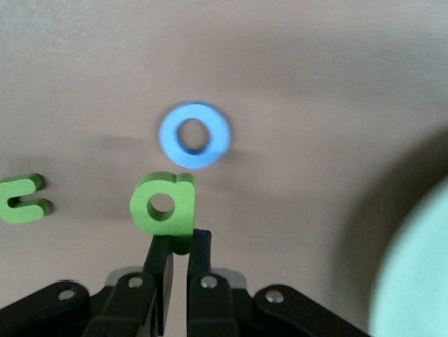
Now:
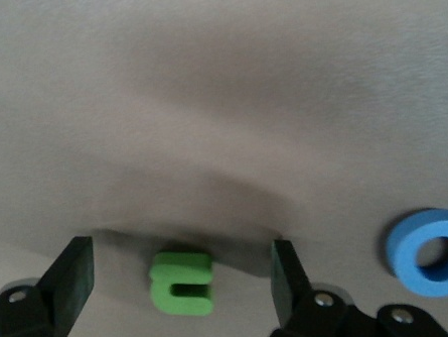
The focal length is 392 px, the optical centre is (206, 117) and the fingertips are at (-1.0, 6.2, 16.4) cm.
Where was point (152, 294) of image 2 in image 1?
out of view
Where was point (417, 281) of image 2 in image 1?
[177, 153]
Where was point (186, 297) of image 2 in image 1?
[22, 207]
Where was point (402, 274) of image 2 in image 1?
[167, 149]
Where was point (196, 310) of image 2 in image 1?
[31, 216]
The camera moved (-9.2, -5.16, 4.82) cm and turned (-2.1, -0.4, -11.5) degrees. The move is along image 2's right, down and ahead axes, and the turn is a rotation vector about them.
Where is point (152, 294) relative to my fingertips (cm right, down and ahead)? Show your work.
Match in image 1: out of view, so can't triangulate
Estimated depth ~ 15.2 cm
Right of the camera = (x - centre x) * depth / focal length = (152 - 206) * 15.2 / 392 = -2.1 cm
Down from the camera = (y - centre y) * depth / focal length = (294 - 117) * 15.2 / 392 = 6.9 cm
Offset = (right, down, depth) - fingertips = (-2.1, 6.9, 15.2) - (-1.0, 6.2, 16.4) = (-1.1, 0.7, -1.2) cm
Would the fingertips close on that exact spot? yes
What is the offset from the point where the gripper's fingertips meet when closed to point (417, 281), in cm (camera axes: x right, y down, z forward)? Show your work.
Match in image 1: (177, 153)
Lens distortion: small
Without the rotation = (177, 153) rotated by (2.1, 0.4, 11.5) degrees = (175, 132)
Shift in x = 175 - 417 = -242 px
Pixels from centre = 175 - 206 = -31 px
Depth = (focal length * move right - pixels from centre * move ahead) / shift = (392 * (-9.2) - (-31) * 4.82) / (-242) = (-3606.4 - (-149.42)) / (-242) = -3456.98 / (-242) = 14.3 cm
Right of the camera = (x - centre x) * depth / focal length = (417 - 206) * 14.3 / 392 = 7.7 cm
Down from the camera = (y - centre y) * depth / focal length = (281 - 117) * 14.3 / 392 = 6.0 cm
Offset = (right, down, depth) - fingertips = (7.7, 6.0, 14.3) - (-1.0, 6.2, 16.4) = (8.7, -0.2, -2.1) cm
Would the fingertips close on that exact spot? no
